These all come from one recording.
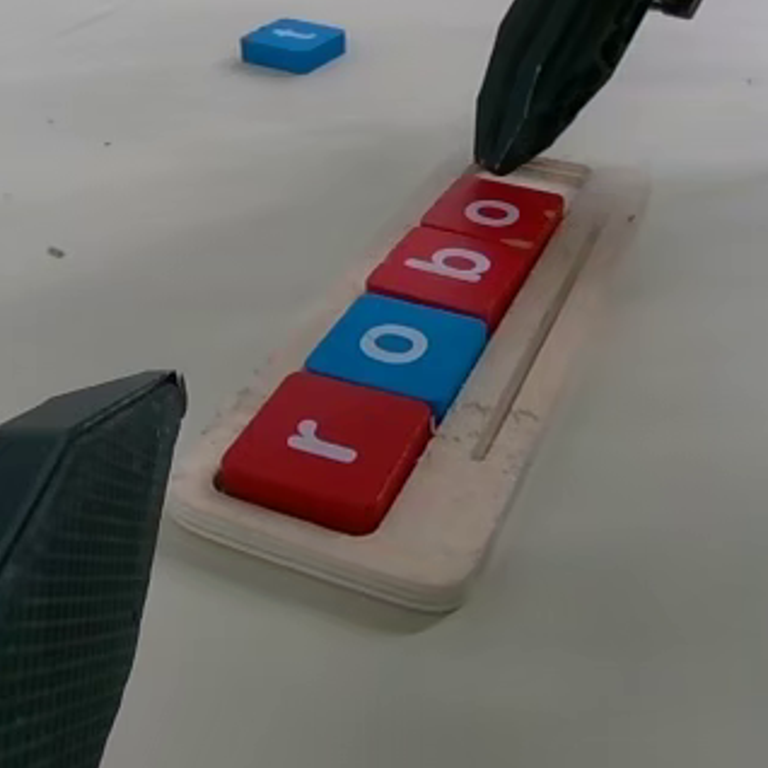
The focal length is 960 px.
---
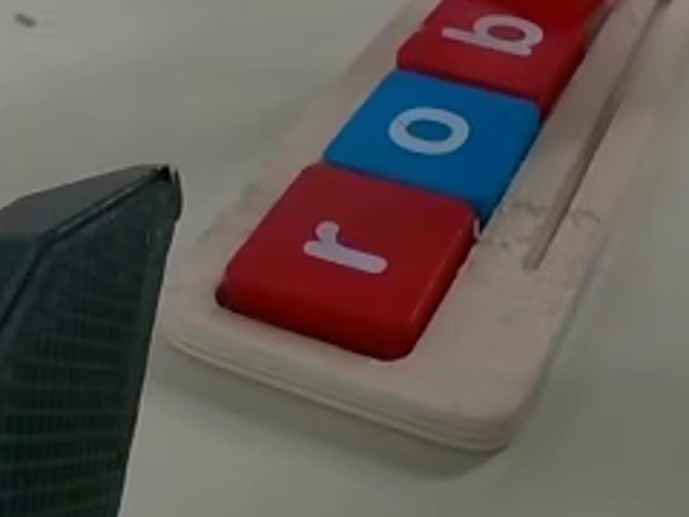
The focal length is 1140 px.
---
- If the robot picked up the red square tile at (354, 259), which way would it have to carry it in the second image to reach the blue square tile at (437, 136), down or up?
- up
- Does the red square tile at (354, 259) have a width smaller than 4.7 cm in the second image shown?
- yes
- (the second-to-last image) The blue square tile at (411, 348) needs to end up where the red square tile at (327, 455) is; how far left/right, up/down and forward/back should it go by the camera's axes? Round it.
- left by 1 cm, down by 2 cm, back by 3 cm
